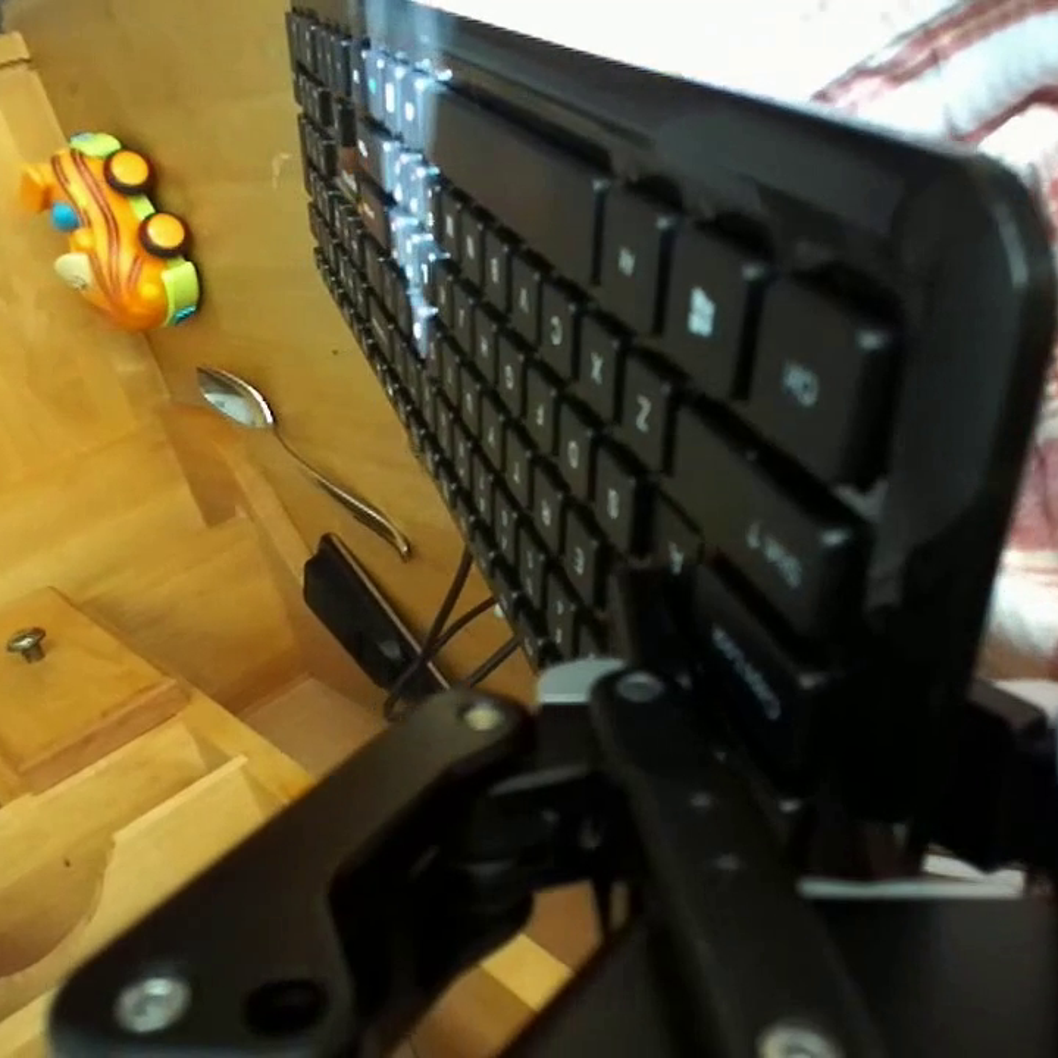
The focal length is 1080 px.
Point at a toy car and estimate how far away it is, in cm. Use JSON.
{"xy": [122, 234], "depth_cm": 66.1}
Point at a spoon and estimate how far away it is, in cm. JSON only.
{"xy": [238, 398], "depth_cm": 70.6}
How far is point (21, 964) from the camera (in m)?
0.517
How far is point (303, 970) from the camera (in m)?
0.085
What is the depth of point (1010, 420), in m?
0.087
